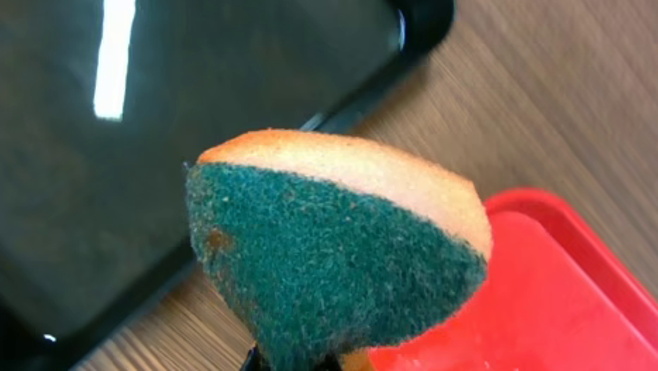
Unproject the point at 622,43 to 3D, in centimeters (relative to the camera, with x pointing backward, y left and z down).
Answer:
(-30.4, -18.3, -8.9)

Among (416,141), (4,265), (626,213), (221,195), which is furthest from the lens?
(626,213)

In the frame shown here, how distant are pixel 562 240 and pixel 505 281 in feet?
0.145

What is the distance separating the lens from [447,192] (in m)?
0.081

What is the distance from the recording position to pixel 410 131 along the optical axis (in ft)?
0.871

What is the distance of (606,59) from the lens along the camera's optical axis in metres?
0.301

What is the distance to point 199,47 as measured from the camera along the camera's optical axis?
231mm

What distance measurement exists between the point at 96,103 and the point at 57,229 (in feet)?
0.211

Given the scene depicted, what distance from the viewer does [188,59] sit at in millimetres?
229

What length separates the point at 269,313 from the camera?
75 mm

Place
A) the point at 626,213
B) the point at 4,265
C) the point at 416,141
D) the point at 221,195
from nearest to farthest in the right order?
the point at 221,195, the point at 4,265, the point at 416,141, the point at 626,213

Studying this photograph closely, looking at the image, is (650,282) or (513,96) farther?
(650,282)

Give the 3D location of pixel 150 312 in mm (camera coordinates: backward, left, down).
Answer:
(-226, 92, 65)

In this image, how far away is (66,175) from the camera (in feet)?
0.699

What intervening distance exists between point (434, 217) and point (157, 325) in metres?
0.196

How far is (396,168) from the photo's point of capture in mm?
80

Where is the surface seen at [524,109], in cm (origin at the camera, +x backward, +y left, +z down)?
(-28.6, -11.7, -4.5)

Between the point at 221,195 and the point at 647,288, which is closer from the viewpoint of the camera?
the point at 221,195

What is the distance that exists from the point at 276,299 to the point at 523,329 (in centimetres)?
25.4

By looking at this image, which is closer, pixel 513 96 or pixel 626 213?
pixel 513 96

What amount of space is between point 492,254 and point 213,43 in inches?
7.78

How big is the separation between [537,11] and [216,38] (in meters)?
0.192

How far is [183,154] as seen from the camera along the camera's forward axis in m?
0.228
